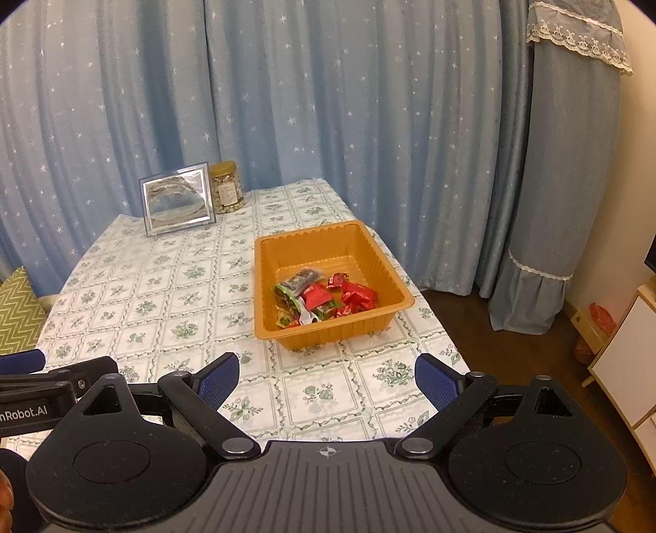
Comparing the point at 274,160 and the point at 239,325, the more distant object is the point at 274,160.
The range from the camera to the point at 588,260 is 1.121m.
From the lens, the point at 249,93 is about 0.850m away.
